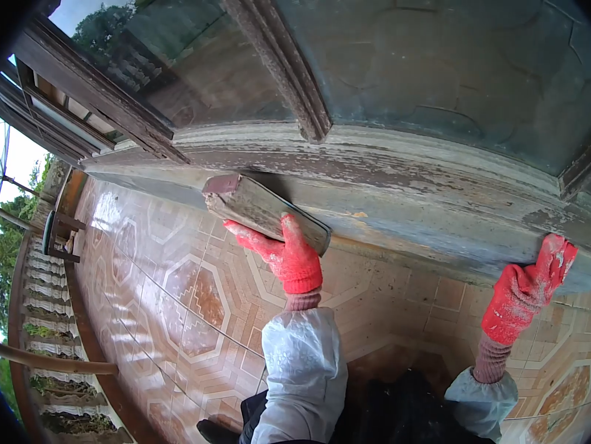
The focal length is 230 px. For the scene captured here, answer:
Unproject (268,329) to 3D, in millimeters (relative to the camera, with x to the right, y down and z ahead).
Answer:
(-44, 165, 320)

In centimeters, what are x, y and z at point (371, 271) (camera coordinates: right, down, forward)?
(15.5, 10.1, 43.7)

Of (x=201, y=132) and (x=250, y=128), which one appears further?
(x=201, y=132)

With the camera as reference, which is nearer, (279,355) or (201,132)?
(201,132)

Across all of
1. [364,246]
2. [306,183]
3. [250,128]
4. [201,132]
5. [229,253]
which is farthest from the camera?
[229,253]

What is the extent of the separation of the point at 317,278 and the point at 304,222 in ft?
0.29

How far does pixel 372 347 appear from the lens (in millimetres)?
389

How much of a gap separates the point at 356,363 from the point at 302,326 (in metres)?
0.21

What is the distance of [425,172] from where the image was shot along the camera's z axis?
14.8cm

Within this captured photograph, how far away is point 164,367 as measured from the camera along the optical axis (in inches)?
23.09

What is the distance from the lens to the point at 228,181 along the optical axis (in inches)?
9.70

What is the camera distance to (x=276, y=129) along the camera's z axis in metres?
0.18

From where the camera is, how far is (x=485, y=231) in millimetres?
182

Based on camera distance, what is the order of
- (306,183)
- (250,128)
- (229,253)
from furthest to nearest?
(229,253) → (306,183) → (250,128)

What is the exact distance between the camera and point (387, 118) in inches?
5.31

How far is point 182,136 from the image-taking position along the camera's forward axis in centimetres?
25.0

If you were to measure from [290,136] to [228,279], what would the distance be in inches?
18.97

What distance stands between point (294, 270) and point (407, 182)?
19.2 centimetres

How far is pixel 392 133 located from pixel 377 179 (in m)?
0.06

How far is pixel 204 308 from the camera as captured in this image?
0.58 metres

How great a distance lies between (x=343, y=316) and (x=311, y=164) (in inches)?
13.54

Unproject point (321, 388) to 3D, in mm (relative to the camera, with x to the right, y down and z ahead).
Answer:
(38, 259, 283)
